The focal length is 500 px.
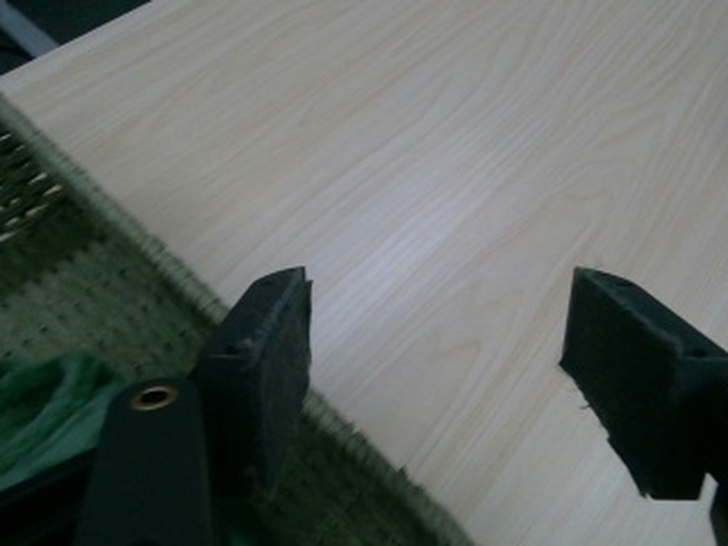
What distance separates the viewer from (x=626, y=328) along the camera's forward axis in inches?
3.13

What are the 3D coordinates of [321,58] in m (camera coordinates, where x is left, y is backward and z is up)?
(0.031, -0.373, 0.162)

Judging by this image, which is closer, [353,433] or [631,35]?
[353,433]

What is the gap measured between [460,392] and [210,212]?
18.1 centimetres

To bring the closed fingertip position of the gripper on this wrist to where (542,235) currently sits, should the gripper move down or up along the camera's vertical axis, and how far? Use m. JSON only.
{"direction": "up", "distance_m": 0.031}

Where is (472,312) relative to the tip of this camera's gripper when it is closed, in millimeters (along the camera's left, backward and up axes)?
(-44, -163, -15)

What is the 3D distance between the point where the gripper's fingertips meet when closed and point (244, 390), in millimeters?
55

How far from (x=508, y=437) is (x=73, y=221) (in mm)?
270

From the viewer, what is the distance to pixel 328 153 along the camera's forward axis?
1.079ft

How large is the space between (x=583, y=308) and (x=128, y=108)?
346 millimetres

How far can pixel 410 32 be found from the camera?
0.39m

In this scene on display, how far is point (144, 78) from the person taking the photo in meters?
0.36

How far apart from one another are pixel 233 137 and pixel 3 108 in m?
0.16

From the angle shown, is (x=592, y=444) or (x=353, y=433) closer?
(x=353, y=433)

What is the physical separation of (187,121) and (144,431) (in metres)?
0.32

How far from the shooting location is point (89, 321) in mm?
267

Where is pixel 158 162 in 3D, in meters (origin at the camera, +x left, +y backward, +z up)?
(0.131, -0.324, 0.071)

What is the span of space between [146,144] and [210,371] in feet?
0.99

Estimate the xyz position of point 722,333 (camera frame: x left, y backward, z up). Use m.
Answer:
(-0.207, -0.271, -0.035)

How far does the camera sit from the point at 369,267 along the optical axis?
288mm

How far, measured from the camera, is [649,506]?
22.9 cm

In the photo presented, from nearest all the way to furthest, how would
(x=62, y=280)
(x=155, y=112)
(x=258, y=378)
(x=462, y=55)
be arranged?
(x=258, y=378), (x=62, y=280), (x=155, y=112), (x=462, y=55)

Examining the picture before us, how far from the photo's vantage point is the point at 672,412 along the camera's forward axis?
0.07m

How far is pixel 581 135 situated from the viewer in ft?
1.12

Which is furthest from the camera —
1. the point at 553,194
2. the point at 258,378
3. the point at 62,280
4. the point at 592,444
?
the point at 553,194

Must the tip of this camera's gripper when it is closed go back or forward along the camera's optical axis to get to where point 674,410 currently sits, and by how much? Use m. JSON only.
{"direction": "back", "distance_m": 0.044}

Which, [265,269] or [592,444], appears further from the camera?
[265,269]
